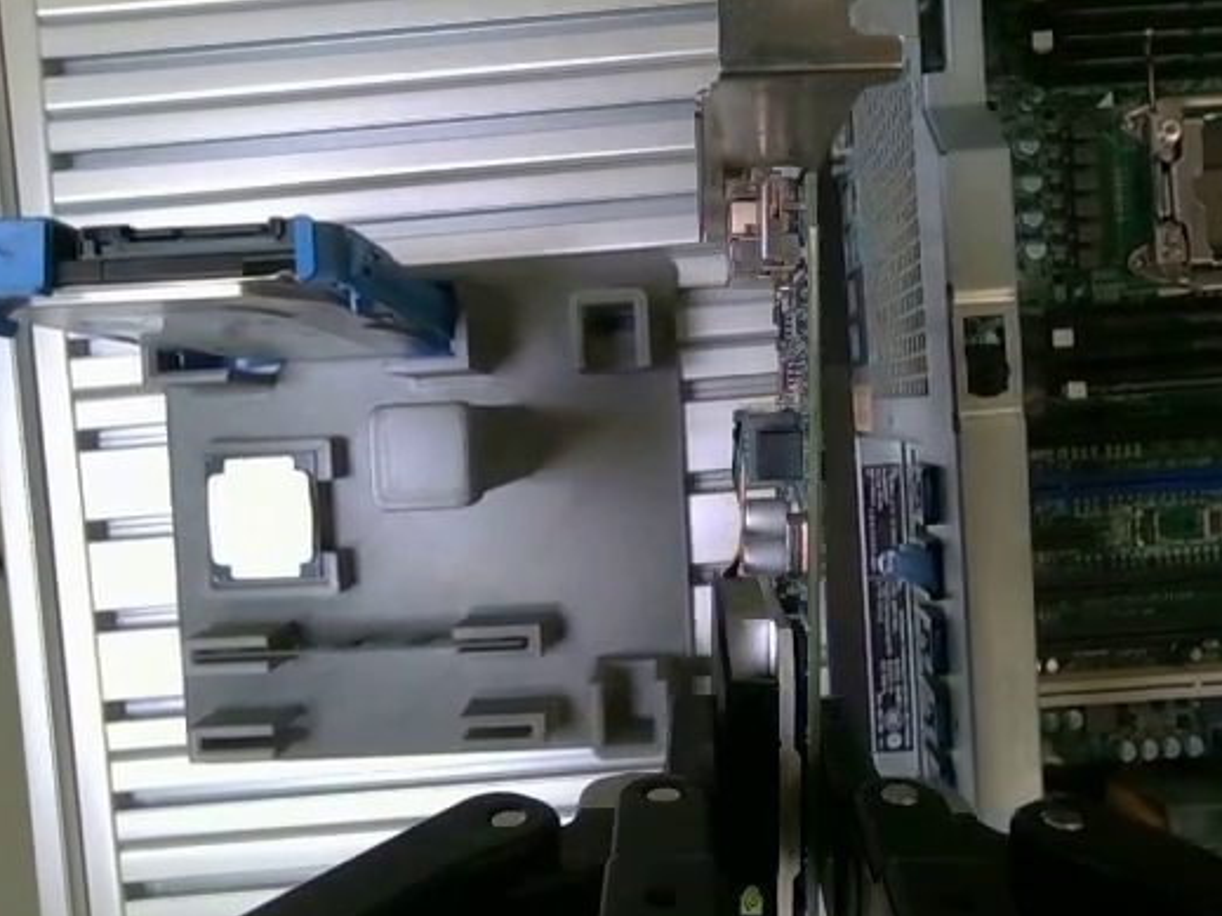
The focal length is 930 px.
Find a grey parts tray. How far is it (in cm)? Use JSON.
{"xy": [436, 554], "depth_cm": 39.2}
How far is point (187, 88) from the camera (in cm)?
39.6
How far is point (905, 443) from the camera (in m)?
0.287
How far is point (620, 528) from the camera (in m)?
0.394
